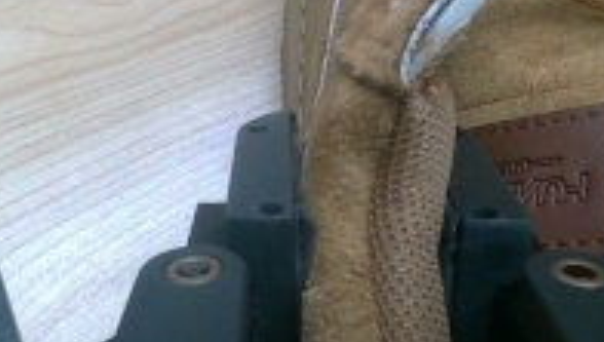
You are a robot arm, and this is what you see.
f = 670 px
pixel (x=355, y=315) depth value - 7.9cm.
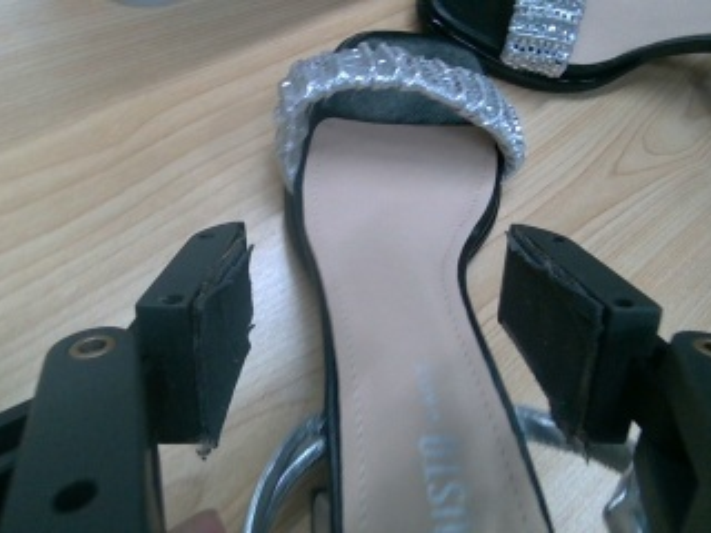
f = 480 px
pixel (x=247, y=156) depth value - 19.4cm.
